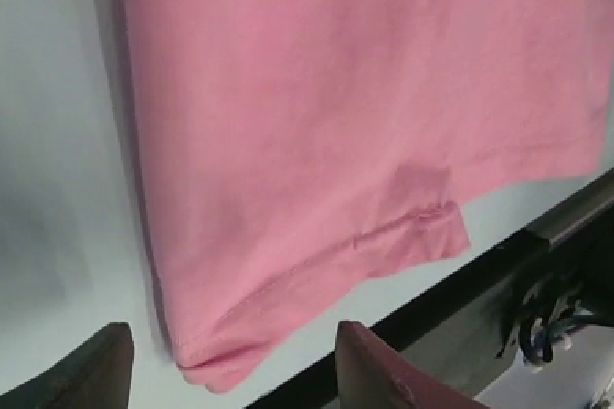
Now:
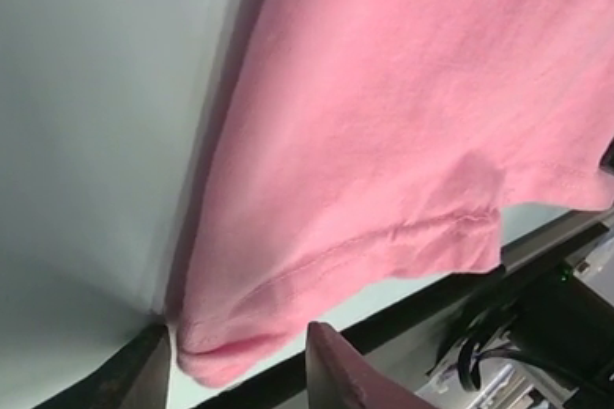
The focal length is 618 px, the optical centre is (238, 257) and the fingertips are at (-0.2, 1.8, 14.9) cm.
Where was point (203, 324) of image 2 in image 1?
[189, 343]
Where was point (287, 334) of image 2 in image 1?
[271, 341]
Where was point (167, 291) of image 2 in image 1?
[155, 315]
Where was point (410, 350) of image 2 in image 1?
[466, 334]
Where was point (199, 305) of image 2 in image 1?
[180, 330]
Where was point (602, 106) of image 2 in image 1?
[536, 87]
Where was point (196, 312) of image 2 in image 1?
[179, 335]
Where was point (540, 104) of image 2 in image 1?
[445, 111]
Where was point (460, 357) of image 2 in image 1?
[520, 334]
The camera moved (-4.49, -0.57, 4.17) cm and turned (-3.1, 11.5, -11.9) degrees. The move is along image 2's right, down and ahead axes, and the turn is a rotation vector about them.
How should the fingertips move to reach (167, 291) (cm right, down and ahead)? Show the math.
Same point in image 1: (155, 315)
Lens distortion: small
With the camera's turn undone = (155, 315) rotated by (3.1, -11.5, 11.9) degrees = (17, 251)
Parallax in x = 17 - 167 = -150 px
Pixels from centre = 17 - 238 = -221 px
Depth = (focal length * move right - pixels from centre * move ahead) / parallax = (618 * (-4.49) - (-221) * 4.17) / (-150) = (-2774.82 - (-921.57)) / (-150) = -1853.25 / (-150) = 12.4 cm
Right of the camera = (x - centre x) * depth / focal length = (167 - 238) * 12.4 / 618 = -1.4 cm
Down from the camera = (y - centre y) * depth / focal length = (291 - 257) * 12.4 / 618 = 0.7 cm
Offset = (right, down, depth) - fingertips = (-1.4, 0.7, 12.4) - (-0.2, 1.8, 14.9) = (-1.2, -1.1, -2.5) cm
If I closed now, would that point be between the fingertips? no
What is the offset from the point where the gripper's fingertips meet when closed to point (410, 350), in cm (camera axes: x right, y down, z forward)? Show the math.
Same point in image 1: (466, 334)
Lens distortion: small
With the camera's turn undone = (466, 334) rotated by (3.1, -11.5, 11.9) degrees = (317, 328)
Parallax in x = 317 - 410 = -93 px
Pixels from centre = 317 - 238 = 79 px
Depth = (focal length * move right - pixels from centre * move ahead) / parallax = (618 * (-4.49) - 79 * 4.17) / (-93) = (-2774.82 - 329.43) / (-93) = -3104.25 / (-93) = 33.4 cm
Right of the camera = (x - centre x) * depth / focal length = (410 - 238) * 33.4 / 618 = 9.3 cm
Down from the camera = (y - centre y) * depth / focal length = (350 - 257) * 33.4 / 618 = 5.0 cm
Offset = (right, down, depth) - fingertips = (9.3, 5.0, 33.4) - (-0.2, 1.8, 14.9) = (9.5, 3.2, 18.5) cm
If I closed now, would that point be between the fingertips? no
